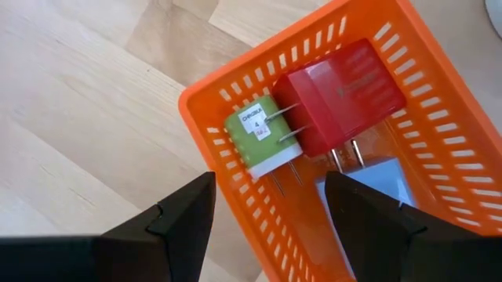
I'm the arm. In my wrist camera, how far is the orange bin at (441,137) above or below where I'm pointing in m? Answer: Up by 0.012 metres
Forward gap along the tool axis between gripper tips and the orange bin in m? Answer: Approximately 0.023 metres
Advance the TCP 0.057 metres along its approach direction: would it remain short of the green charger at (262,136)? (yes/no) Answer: No
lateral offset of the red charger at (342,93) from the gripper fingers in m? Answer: Right by 0.036 metres
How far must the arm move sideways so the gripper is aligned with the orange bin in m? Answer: Right by 0.085 metres
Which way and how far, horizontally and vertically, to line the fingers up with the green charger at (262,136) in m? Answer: Left by 0.004 metres / up by 0.009 metres
